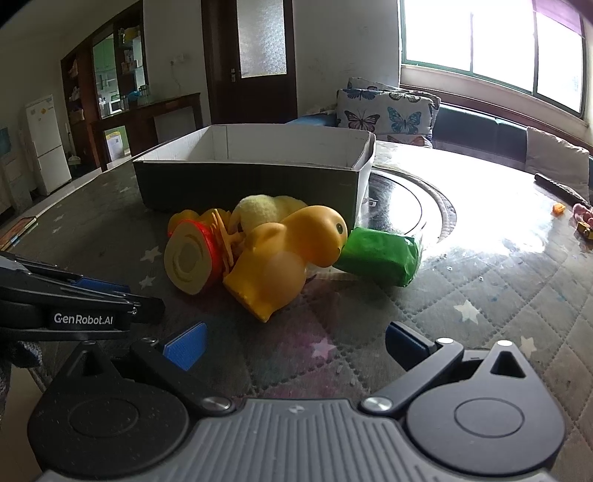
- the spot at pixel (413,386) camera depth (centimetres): 6.2
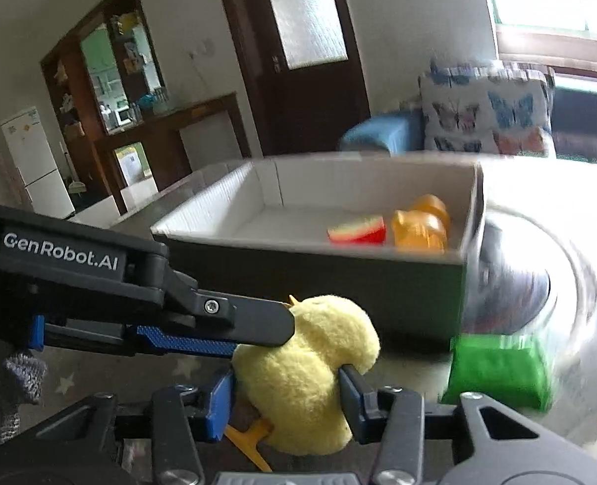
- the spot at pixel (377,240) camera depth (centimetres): 31.5
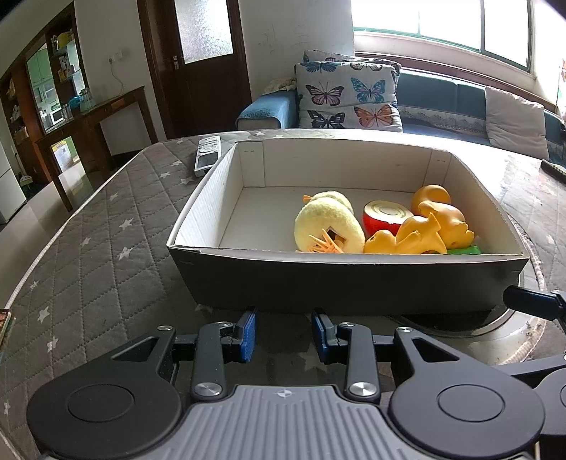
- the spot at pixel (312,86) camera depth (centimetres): 139.9
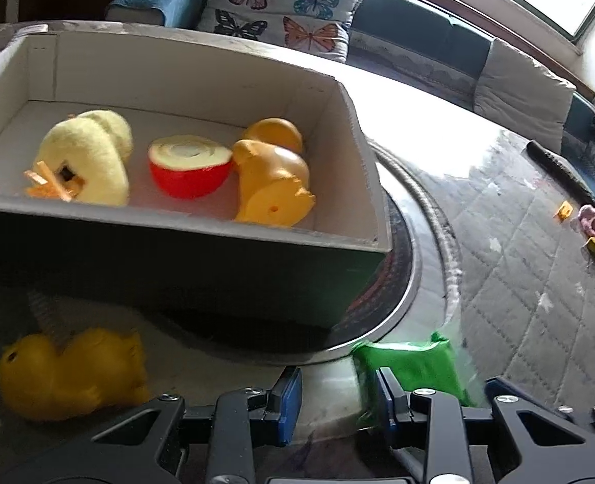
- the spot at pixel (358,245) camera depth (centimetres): 16.1
